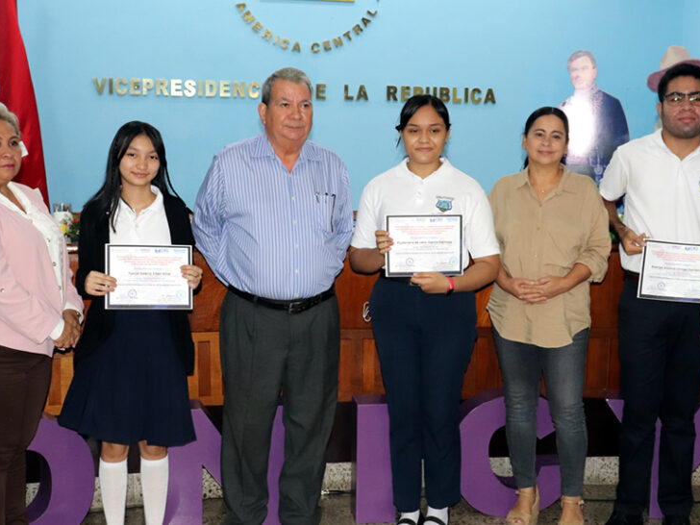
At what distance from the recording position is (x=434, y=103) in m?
2.57

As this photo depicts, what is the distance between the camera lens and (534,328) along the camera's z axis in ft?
8.76

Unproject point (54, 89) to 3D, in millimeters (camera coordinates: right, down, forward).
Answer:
(-2118, -1240, 5519)

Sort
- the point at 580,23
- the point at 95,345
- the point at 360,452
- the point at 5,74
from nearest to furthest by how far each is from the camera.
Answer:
1. the point at 95,345
2. the point at 360,452
3. the point at 5,74
4. the point at 580,23

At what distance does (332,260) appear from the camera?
8.78 feet

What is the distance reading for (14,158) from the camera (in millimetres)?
2376

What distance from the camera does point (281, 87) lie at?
256 cm

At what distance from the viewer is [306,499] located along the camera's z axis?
2801 mm

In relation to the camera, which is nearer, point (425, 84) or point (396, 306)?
point (396, 306)

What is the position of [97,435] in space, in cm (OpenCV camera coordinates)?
(-83, 57, 252)

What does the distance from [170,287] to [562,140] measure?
145cm

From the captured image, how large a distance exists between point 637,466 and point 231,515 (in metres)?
1.55

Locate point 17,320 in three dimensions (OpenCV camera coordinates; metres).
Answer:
(-0.99, 0.17, 2.29)

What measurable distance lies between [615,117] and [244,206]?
4131 millimetres

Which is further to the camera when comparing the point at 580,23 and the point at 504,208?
the point at 580,23

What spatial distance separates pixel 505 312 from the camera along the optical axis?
9.00 ft

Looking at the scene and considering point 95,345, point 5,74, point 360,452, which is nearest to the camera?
point 95,345

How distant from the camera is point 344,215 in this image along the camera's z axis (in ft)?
9.01

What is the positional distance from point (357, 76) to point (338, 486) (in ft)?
11.3

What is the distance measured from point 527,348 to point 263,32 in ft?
12.4

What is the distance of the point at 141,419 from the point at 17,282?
0.61 metres

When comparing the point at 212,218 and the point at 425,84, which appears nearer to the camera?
the point at 212,218

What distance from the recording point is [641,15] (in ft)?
19.6
